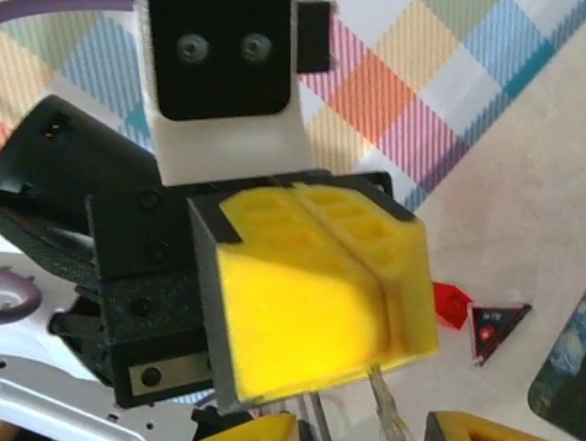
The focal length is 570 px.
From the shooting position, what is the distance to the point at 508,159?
2.043 feet

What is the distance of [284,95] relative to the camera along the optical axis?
0.182 meters

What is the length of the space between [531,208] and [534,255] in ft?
0.201

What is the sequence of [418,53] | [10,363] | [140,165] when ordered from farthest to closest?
[418,53], [10,363], [140,165]

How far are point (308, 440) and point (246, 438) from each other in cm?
54.2

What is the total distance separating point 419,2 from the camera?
0.706m

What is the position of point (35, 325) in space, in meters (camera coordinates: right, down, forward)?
(-0.136, 0.056, 0.317)

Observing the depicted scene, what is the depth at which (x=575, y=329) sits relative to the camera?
1.076 ft

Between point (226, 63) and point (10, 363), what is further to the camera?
point (10, 363)

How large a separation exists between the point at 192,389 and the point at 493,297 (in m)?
0.397

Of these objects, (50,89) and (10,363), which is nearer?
(10,363)

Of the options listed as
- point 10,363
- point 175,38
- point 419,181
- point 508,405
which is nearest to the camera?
point 175,38

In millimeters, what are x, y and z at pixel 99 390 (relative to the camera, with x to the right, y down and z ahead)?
(-153, 136, 469)

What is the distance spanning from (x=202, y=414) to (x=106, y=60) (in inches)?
16.47

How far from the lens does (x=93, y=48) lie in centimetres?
67.6

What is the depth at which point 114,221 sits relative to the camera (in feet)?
0.540

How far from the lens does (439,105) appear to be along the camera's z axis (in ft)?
2.479

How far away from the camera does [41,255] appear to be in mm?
244

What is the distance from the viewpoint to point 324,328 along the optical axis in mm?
110

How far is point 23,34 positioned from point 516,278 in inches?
22.95

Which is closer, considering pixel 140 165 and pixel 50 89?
pixel 140 165

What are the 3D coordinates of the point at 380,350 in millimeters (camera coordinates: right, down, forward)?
(16, 24, 105)

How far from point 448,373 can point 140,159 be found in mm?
364
